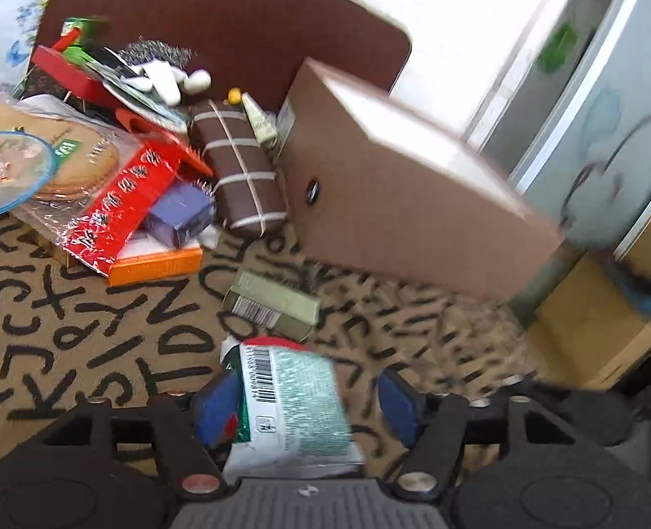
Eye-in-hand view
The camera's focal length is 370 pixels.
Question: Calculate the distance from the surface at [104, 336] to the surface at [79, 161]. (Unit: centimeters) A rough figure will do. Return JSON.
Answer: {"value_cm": 12}

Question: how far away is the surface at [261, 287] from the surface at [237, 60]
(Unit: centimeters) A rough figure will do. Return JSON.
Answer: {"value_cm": 34}

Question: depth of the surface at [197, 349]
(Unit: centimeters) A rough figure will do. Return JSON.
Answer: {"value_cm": 20}

